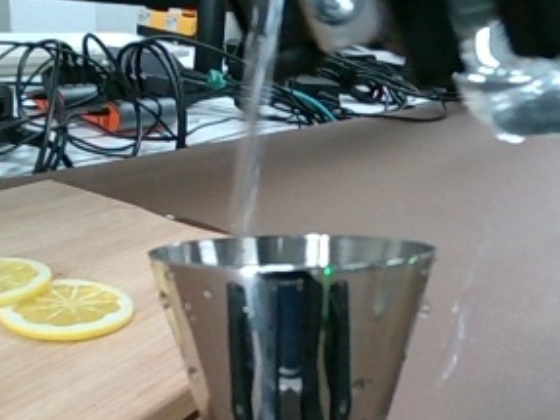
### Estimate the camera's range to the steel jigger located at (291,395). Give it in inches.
Looks like 4.2 in.

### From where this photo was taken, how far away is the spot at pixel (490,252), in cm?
57.9 cm or so.

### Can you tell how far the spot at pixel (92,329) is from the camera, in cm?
Somewhere near 33.8 cm.

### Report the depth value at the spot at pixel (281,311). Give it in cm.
Roughly 10.4 cm.

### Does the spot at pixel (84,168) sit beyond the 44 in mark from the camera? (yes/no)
No.

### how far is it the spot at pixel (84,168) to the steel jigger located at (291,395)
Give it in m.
Close to 0.575 m.

